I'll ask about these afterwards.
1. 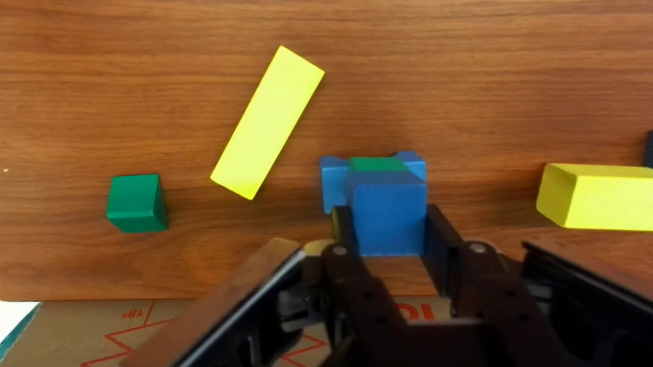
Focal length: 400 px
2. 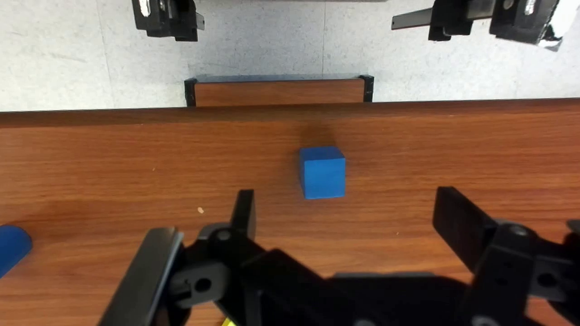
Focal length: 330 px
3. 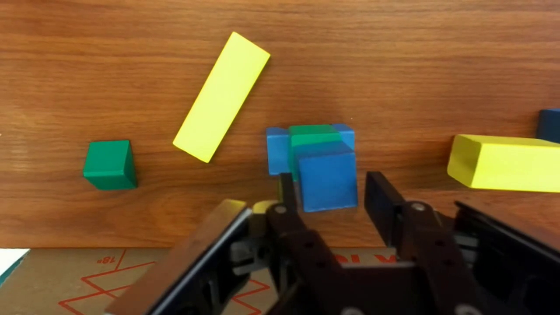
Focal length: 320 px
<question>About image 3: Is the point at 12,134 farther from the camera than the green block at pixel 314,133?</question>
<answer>yes</answer>
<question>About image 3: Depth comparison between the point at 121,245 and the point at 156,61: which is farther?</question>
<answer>the point at 121,245</answer>
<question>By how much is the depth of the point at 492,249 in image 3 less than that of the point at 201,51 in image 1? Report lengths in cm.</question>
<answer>12.5 cm</answer>
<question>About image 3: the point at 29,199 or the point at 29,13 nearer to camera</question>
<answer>the point at 29,13</answer>
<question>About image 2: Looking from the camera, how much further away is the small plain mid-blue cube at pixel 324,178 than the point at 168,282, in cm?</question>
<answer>approximately 13.2 cm</answer>
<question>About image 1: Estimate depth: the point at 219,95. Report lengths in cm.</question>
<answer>approximately 24.2 cm</answer>
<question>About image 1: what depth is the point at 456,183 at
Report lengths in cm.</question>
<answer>approximately 26.2 cm</answer>
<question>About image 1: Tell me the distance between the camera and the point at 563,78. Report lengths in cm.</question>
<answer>approximately 24.5 cm</answer>
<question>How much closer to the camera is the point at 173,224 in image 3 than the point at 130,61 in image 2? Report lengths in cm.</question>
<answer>65.1 cm</answer>
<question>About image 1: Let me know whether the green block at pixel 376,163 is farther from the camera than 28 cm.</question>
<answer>no</answer>
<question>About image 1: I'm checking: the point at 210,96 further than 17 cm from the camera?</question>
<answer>yes</answer>
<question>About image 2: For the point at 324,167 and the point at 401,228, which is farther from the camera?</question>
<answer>the point at 401,228</answer>
